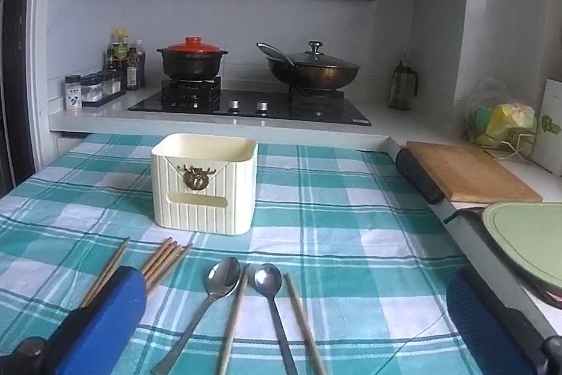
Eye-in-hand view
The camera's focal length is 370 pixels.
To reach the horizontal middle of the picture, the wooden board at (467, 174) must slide left.
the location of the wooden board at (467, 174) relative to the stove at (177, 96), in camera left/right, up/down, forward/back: 75.5 cm right, 24.4 cm down and 48.0 cm back
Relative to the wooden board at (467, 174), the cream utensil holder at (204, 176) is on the left in the image.
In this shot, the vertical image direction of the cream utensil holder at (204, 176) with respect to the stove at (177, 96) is down.
